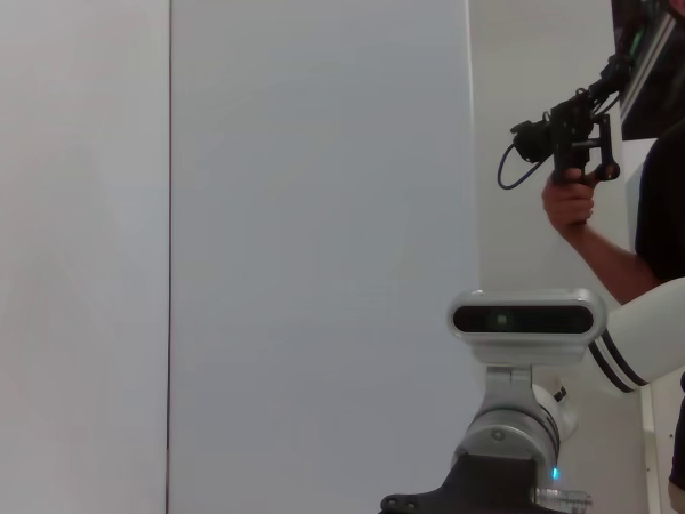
Please tell me the depth of the person @ column 671, row 216 as seen from the camera. Report lengths in cm. Roughly is fine. Answer in JSON.
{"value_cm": 94}
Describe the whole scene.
A robot arm with a silver and black camera unit mounted on it is in front of large, plain pale panels. At the right, a partly visible person in dark clothing holds up a black handheld device with a cable.
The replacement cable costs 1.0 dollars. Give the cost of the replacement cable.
The replacement cable costs 1.0 dollars.
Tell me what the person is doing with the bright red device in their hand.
The device in the person's hand is black, not bright red, and they are holding it up.
Quick one: the surface at column 422, row 417 or the surface at column 538, row 83, which is farther out from the camera? Answer in JSON.
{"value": "surface at column 538, row 83"}
closer to camera: the surface at column 549, row 99 or the surface at column 186, row 455? Answer in JSON.
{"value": "surface at column 186, row 455"}
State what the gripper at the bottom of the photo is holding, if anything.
Nothing visible
